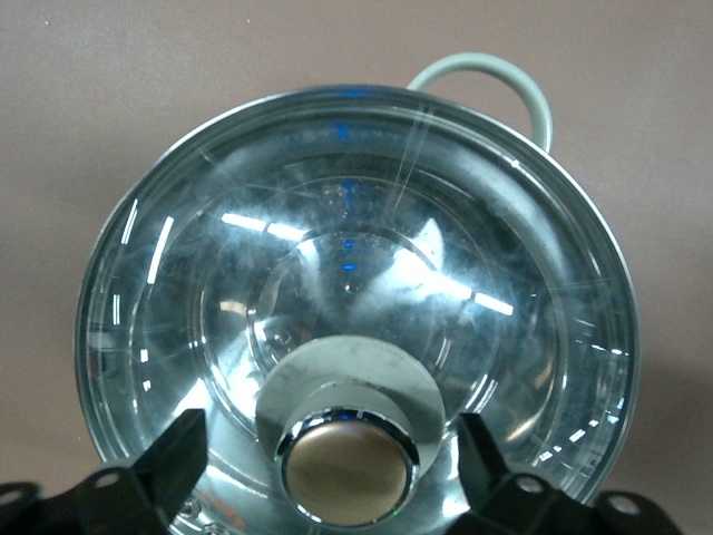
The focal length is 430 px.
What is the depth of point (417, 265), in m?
0.182
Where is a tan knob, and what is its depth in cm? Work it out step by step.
Position in the image: (343, 474)
Endpoints: (284, 472), (408, 472)
Size in the image = 408 - 284 = 124 px
Physical size ≈ 3.7 cm
Depth = focal length * physical size / size in the image = 430 * 3.7 / 124 = 12.8 cm
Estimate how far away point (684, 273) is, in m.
0.320
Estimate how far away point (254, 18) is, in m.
0.286
